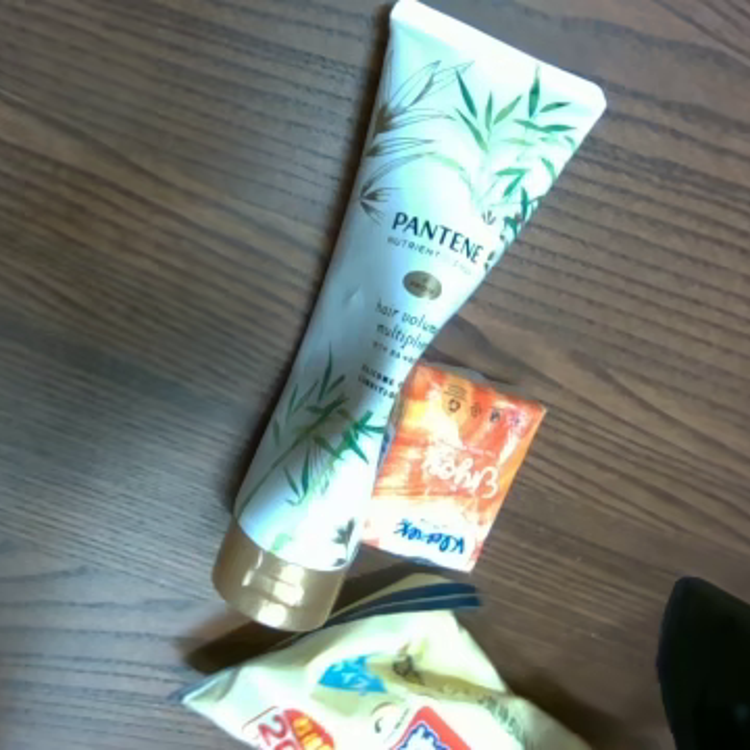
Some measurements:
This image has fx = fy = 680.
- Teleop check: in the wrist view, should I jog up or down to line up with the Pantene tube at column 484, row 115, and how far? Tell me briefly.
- Shift 0.052 meters up to line up.
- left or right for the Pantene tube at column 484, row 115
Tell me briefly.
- Right, judging by the image.
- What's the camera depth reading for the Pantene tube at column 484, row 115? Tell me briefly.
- Approximately 0.212 meters.
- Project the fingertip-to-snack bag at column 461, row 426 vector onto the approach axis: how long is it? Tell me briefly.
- Around 0.144 meters to go.
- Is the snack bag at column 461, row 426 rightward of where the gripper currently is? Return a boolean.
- true
